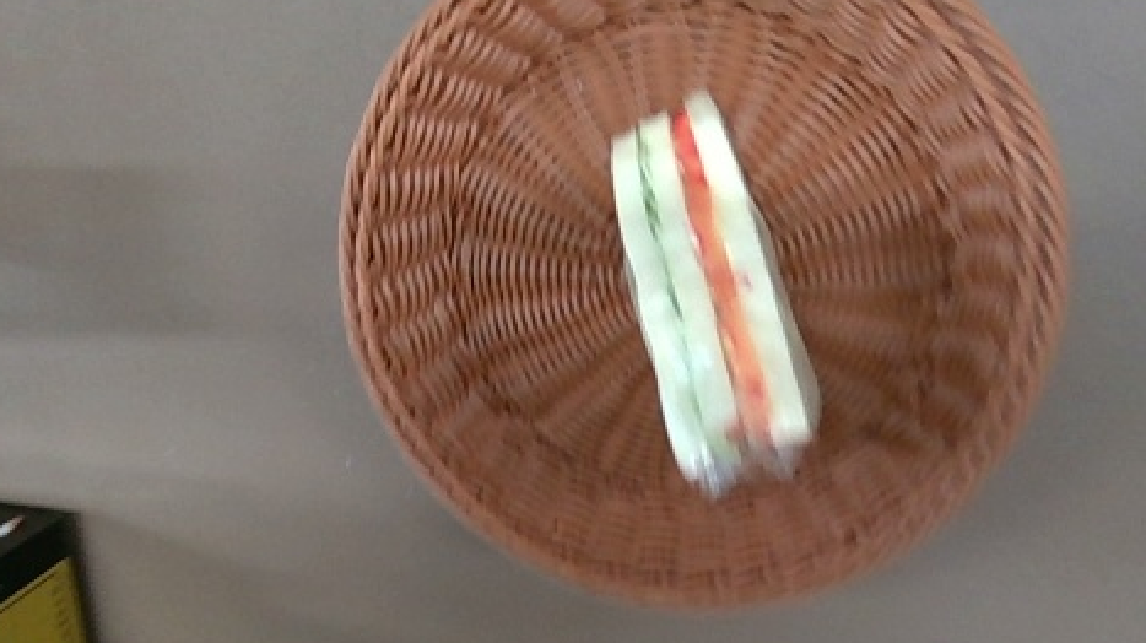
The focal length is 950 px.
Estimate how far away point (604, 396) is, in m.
0.46
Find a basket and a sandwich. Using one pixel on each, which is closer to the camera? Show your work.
Basket: pixel (455, 465), depth ≈ 44.2 cm
Sandwich: pixel (712, 293), depth ≈ 34.9 cm
Depths: 34.9 < 44.2
Closer: sandwich
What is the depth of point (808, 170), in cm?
39.9
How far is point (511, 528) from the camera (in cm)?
44.5
